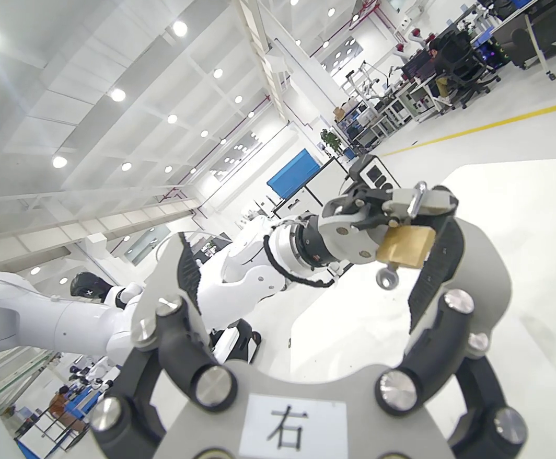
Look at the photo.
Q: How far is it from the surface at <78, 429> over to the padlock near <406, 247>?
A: 565.9 centimetres.
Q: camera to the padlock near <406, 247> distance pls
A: 19.3 centimetres.
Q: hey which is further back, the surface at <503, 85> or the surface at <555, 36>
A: The surface at <503, 85>.
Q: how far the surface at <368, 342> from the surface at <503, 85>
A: 434.6 centimetres.
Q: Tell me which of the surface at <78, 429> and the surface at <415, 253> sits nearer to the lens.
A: The surface at <415, 253>.
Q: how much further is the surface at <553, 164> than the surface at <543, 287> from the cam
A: 9.5 centimetres.
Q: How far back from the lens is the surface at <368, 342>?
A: 39.2 centimetres.
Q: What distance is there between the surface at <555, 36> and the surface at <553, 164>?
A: 315.0 centimetres.
